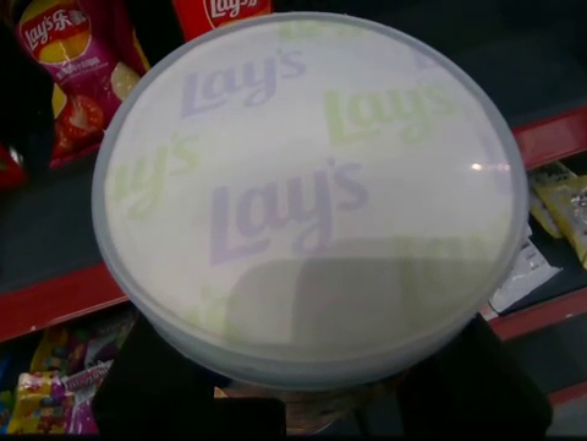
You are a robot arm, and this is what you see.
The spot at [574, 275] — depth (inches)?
Approx. 27.9 inches.
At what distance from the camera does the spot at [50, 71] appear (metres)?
Approx. 0.396 metres.
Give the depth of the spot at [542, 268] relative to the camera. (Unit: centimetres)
Approx. 70.7 centimetres.
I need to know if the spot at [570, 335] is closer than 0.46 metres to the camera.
Nope.
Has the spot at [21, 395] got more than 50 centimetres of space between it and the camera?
Yep.
